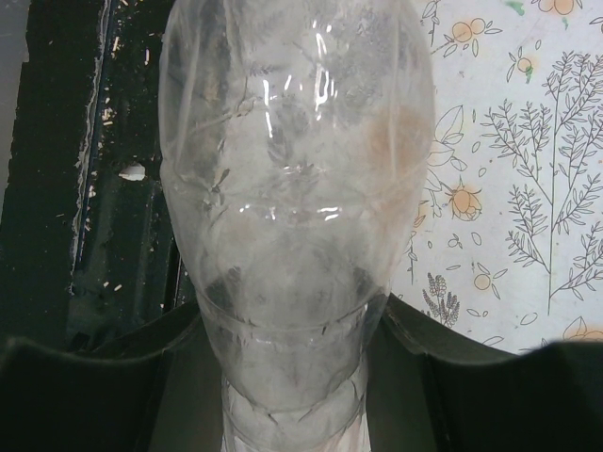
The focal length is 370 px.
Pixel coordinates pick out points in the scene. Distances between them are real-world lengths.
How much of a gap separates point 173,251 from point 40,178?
10.1 centimetres

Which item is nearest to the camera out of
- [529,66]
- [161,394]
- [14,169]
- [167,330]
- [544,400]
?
[544,400]

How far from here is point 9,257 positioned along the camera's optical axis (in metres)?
0.240

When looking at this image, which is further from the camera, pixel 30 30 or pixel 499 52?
pixel 30 30

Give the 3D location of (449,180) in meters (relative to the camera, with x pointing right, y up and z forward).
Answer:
(0.088, 0.030, 0.220)

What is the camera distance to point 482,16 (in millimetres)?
222

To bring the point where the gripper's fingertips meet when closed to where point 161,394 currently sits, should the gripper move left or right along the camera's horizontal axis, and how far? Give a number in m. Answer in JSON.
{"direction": "left", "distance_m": 0.022}

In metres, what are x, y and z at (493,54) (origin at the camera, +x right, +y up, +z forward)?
(0.115, 0.106, 0.221)

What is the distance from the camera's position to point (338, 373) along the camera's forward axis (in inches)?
2.85

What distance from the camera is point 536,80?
21.8 cm

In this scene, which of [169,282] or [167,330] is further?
[169,282]

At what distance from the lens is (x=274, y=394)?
0.230ft

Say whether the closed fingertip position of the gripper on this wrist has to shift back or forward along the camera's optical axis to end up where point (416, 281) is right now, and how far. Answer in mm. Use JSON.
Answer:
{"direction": "forward", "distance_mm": 70}

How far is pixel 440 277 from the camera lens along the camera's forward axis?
0.715 feet

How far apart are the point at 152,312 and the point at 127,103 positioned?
0.452 feet

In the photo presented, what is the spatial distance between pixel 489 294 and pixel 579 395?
0.203m

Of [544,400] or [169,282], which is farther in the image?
[169,282]

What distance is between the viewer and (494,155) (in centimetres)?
21.8

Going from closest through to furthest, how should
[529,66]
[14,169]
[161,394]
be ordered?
[161,394] → [529,66] → [14,169]

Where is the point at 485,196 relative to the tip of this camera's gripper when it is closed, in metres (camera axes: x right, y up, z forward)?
(0.110, 0.039, 0.068)

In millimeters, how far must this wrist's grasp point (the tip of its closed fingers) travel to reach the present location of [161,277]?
125

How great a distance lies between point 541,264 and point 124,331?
258 mm

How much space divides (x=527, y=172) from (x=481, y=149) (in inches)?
1.16

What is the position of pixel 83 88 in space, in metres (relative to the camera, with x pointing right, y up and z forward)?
(-0.144, 0.093, 0.241)

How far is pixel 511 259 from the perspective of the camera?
215 millimetres

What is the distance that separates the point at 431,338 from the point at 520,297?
16.6 cm

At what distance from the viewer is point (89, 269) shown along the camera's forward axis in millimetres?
238
